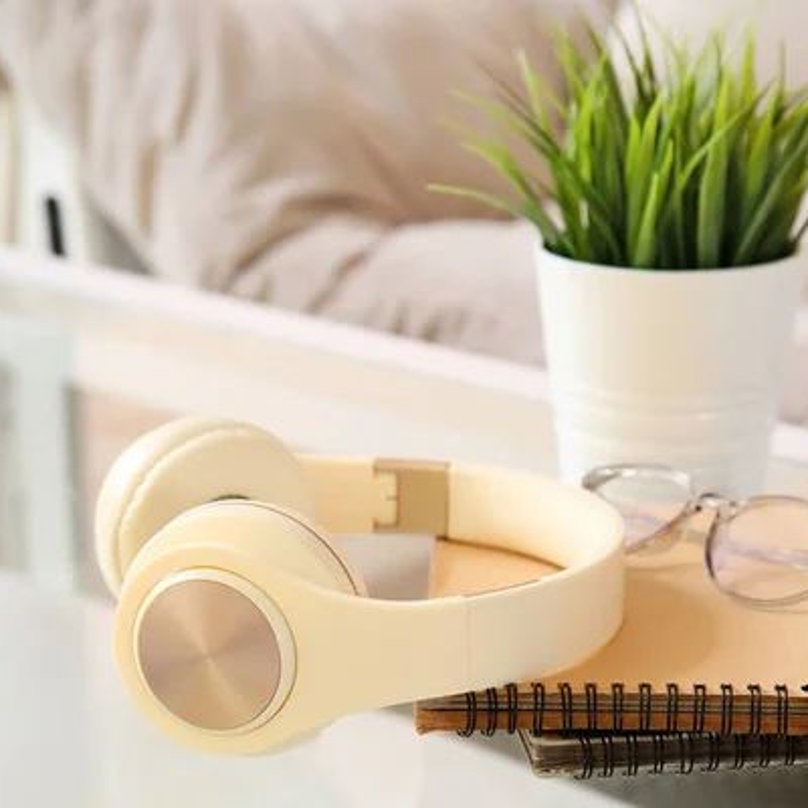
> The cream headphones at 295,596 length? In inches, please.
6.5 inches.
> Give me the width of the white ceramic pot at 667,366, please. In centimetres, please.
9.5 centimetres.
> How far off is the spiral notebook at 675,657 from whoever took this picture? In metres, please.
0.773 metres.
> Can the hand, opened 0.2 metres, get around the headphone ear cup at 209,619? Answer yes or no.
Yes.
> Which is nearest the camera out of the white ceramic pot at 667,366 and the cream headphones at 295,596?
The cream headphones.
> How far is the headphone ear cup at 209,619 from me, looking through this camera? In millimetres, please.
725 millimetres.
